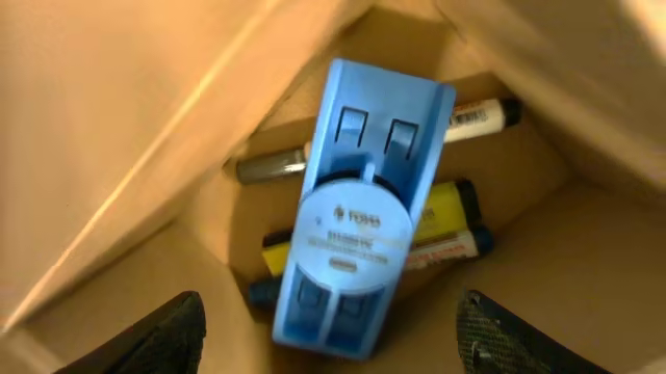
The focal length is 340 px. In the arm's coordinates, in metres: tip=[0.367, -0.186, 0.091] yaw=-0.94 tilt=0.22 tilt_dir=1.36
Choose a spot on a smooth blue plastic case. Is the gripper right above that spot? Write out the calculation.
Smooth blue plastic case: at (359, 239)
Going straight down, the gripper lands at: (350, 229)
Gap right in the picture ≈ 0.004 m
Gap up in the picture ≈ -0.004 m
Picture right, in the arm's axes = (cos(yaw), sin(yaw)) = (cos(-0.94), sin(-0.94)) = (0.590, -0.808)
Picture up, in the arm's axes = (-sin(yaw), cos(yaw)) = (0.808, 0.590)
Move = gap right × picture right + gap up × picture up = 0.004 × (0.590, -0.808) + (-0.004) × (0.808, 0.590) = (-0.001, -0.006) m
New position = tip + move = (0.367, -0.186) + (-0.001, -0.006) = (0.366, -0.192) m
Length of the move = √((-0.001)² + (-0.006)²) = 0.006 m
Lined up (within 0.02 m)? 0.006 < 0.02, so yes
